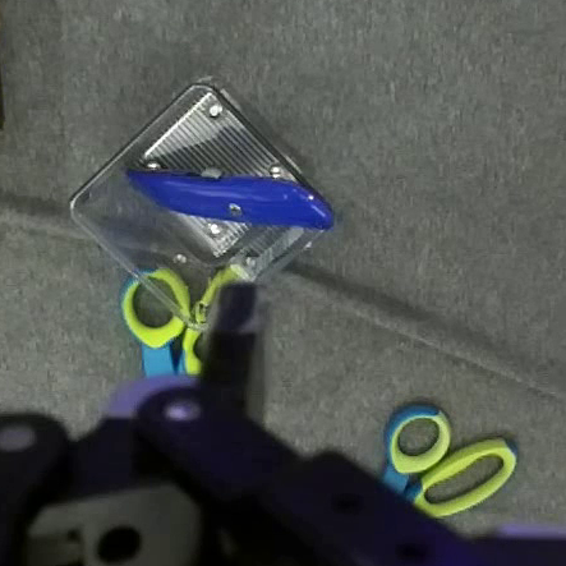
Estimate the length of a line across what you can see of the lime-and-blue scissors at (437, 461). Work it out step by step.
True size ~ 8.4 cm
Endpoints: (385, 437), (497, 490)
Size in pixels = sqrt((497 - 385)**2 + (490 - 437)**2) = 124 px
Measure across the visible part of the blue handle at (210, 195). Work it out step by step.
True size ~ 11.3 cm
Endpoints: (134, 187), (330, 208)
Size in pixels = sqrt((330 - 134)**2 + (208 - 187)**2) = 197 px
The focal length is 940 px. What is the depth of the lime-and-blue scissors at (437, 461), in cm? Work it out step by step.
Depth = focal length * true size / size in pixels = 940 * 8.4 / 124 = 63.7 cm
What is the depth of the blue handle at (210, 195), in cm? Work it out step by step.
Depth = focal length * true size / size in pixels = 940 * 11.3 / 197 = 53.9 cm
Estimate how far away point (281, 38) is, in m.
0.52
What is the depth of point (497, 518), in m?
0.63
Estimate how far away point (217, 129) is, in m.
0.53
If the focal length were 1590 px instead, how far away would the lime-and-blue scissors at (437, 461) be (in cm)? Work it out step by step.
Depth = focal length * true size / size in pixels = 1590 * 8.4 / 124 = 107.7 cm
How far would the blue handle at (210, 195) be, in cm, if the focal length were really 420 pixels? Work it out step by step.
Depth = focal length * true size / size in pixels = 420 * 11.3 / 197 = 24.1 cm
